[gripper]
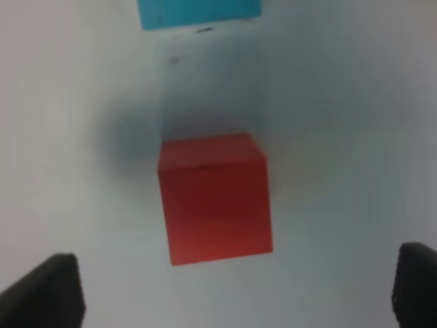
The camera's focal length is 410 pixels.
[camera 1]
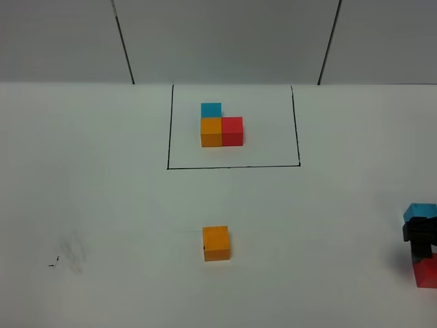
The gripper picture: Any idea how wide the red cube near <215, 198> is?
Roughly 1.6 inches
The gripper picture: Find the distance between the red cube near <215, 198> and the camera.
Roughly 6.1 inches
